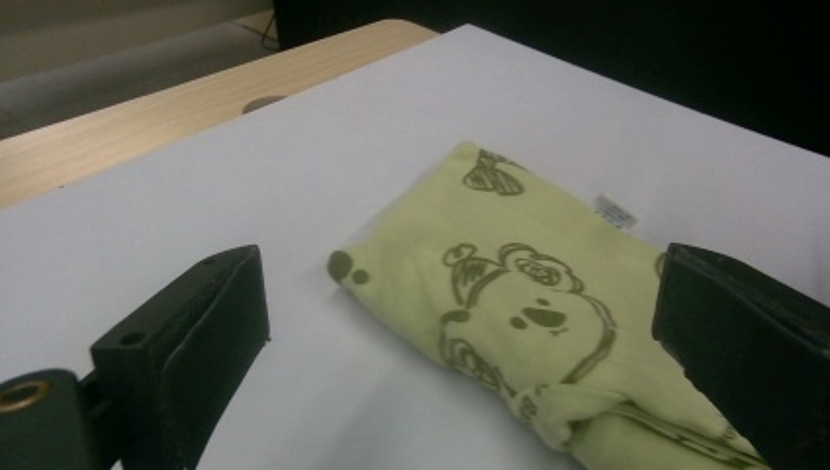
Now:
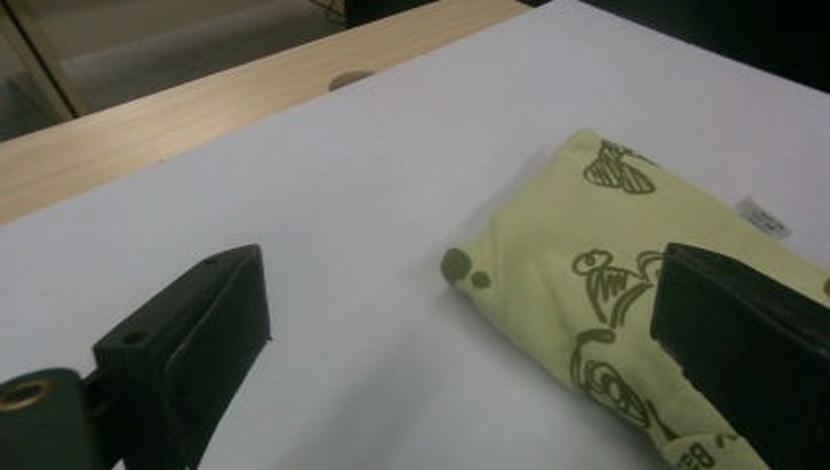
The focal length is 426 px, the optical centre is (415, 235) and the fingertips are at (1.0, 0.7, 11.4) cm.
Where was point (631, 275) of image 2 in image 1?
[490, 263]
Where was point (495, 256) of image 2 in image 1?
[375, 255]
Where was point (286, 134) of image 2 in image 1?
[193, 155]
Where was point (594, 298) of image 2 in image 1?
[455, 285]
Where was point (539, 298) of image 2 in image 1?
[412, 289]
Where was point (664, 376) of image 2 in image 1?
[505, 344]
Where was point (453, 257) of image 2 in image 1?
[337, 258]
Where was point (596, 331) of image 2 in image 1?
[454, 313]
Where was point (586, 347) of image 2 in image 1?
[447, 327]
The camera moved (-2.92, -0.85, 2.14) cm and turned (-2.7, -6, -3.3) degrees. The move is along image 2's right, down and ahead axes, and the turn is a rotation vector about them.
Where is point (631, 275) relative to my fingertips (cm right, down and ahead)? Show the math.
In image 1: (490, 263)
Lens distortion: small
With the camera's turn undone = (490, 263) rotated by (2.7, 6, 3.3) degrees = (536, 249)
Shift in x = 536 - 631 = -95 px
Pixels from centre = 536 - 415 = 121 px
Depth = (focal length · move right - pixels from centre · move ahead) / shift = (426 · (-2.92) - 121 · 2.14) / (-95) = (-1243.92 - 258.94) / (-95) = -1502.86 / (-95) = 15.8 cm
Right of the camera = (x - centre x) · depth / focal length = (631 - 415) · 15.8 / 426 = 8.0 cm
Down from the camera = (y - centre y) · depth / focal length = (275 - 235) · 15.8 / 426 = 1.5 cm
From the fingertips = (right, down, depth) - fingertips = (8.0, 1.5, 15.8) - (1.0, 0.7, 11.4) = (7.0, 0.8, 4.4) cm
Between the fingers? no
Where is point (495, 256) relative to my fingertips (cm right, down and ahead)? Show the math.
In image 1: (375, 255)
Lens distortion: small
With the camera's turn undone = (375, 255) rotated by (2.7, 6, 3.3) degrees = (419, 234)
Shift in x = 419 - 495 = -76 px
Pixels from centre = 419 - 415 = 4 px
Depth = (focal length · move right - pixels from centre · move ahead) / shift = (426 · (-2.92) - 4 · 2.14) / (-76) = (-1243.92 - 8.56) / (-76) = -1252.48 / (-76) = 16.5 cm
Right of the camera = (x - centre x) · depth / focal length = (495 - 415) · 16.5 / 426 = 3.1 cm
Down from the camera = (y - centre y) · depth / focal length = (256 - 235) · 16.5 / 426 = 0.8 cm
From the fingertips = (right, down, depth) - fingertips = (3.1, 0.8, 16.5) - (1.0, 0.7, 11.4) = (2.1, 0.1, 5.1) cm
Between the fingers? no
